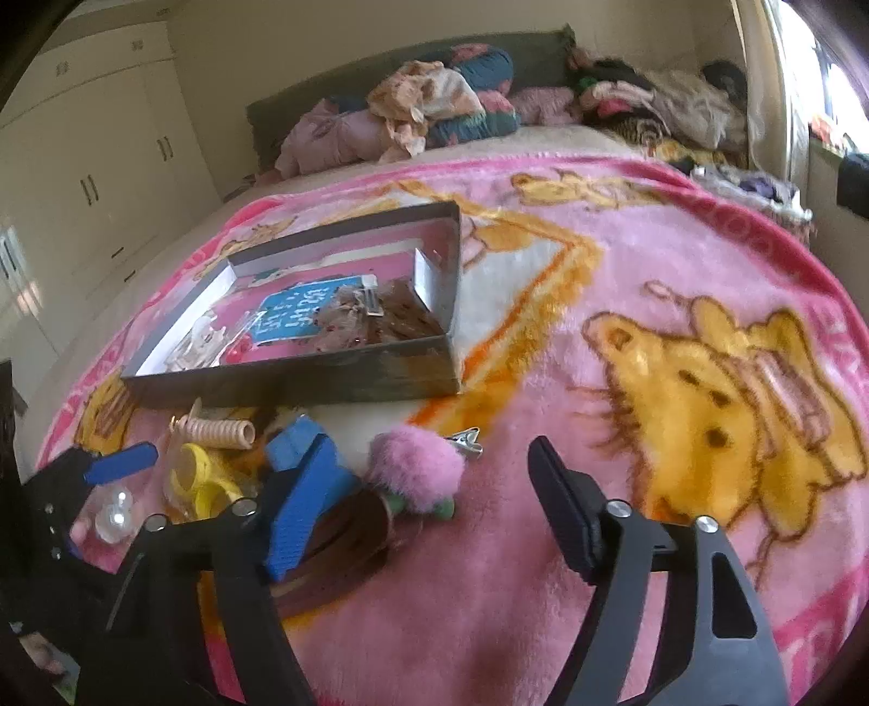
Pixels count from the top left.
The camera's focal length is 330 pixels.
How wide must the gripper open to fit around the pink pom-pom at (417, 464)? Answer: 3.9 centimeters
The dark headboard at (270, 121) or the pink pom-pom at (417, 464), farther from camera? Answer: the dark headboard
